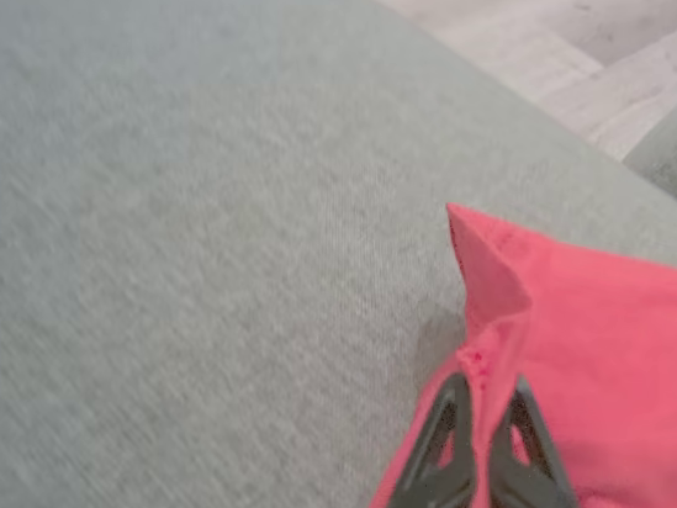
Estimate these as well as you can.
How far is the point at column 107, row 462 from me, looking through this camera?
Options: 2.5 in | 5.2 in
5.2 in

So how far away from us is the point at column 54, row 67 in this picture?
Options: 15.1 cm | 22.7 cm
22.7 cm

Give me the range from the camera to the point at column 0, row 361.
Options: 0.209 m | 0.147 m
0.147 m

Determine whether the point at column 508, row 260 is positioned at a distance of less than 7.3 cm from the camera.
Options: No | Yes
No

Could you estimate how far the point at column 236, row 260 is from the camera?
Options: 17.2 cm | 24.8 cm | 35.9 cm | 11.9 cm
17.2 cm

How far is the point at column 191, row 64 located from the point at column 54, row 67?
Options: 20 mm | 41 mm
41 mm

